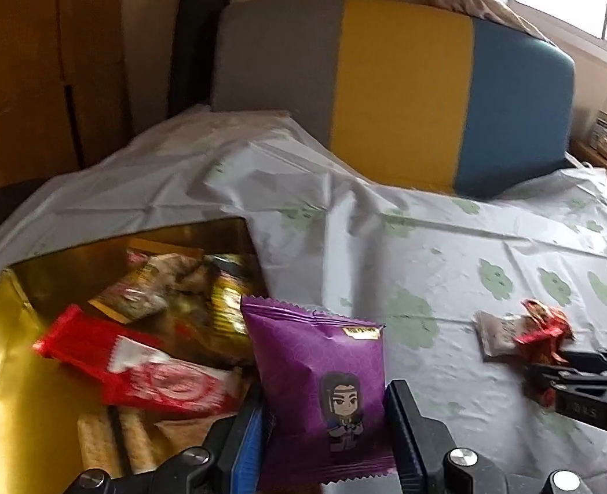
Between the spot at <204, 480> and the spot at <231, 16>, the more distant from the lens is the spot at <231, 16>.
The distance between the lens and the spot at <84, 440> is 17.5 cm.
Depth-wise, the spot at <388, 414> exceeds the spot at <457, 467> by 3.3 cm.
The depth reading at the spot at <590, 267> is 39.4 cm.
